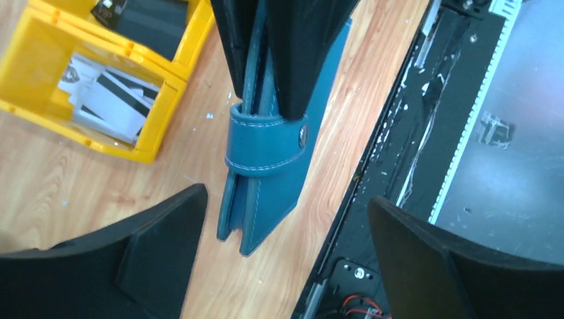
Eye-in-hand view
Do the gripper's fingertips sit more than 2.3 cm away from the teal-blue card holder at 265,159, measured in a straight line? Return JSON.
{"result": true}
Do the gripper's fingertips sit within 10 cm of the round snap at 303,133, measured in a straight line? Return JSON.
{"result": true}
